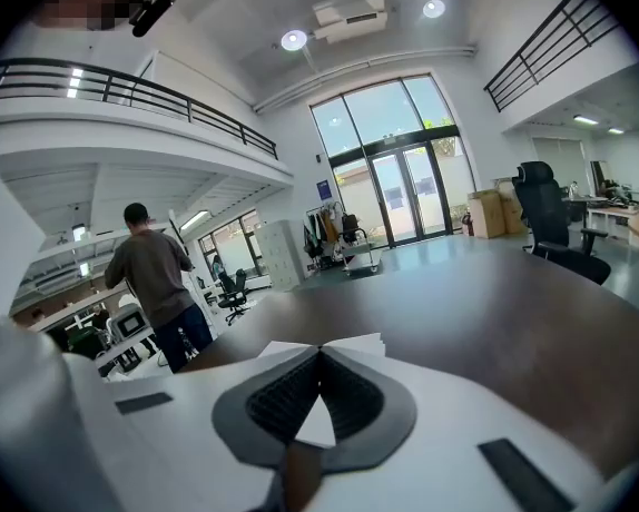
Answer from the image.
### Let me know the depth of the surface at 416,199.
3.80 m

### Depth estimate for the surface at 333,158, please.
4.04 m

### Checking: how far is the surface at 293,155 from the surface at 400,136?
2.77 m

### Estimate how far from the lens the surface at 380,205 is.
4.06 m

